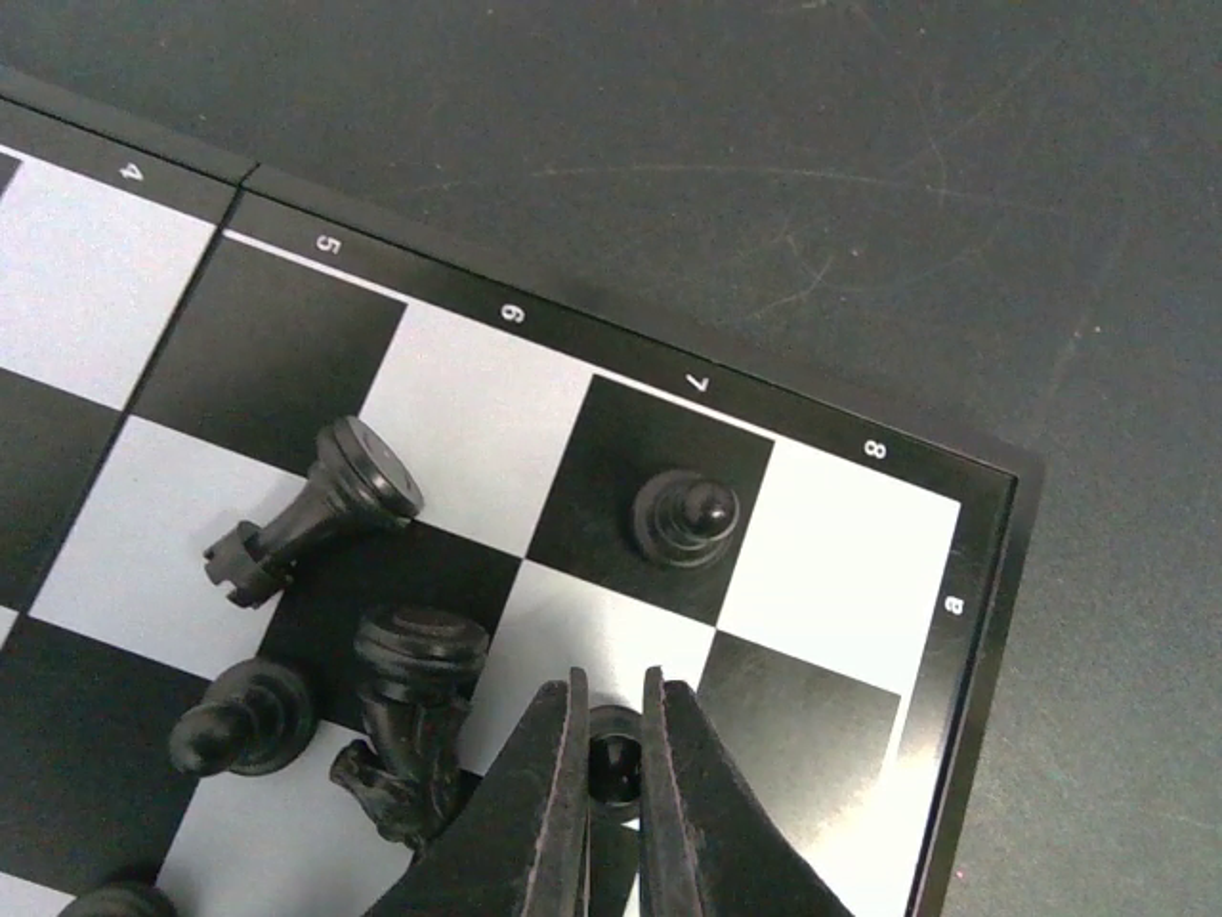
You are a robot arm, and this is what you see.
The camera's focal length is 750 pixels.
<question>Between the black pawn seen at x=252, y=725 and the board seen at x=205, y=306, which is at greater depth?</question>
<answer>the board</answer>
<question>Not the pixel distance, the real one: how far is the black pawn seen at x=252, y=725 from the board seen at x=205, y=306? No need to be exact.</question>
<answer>~6 cm</answer>
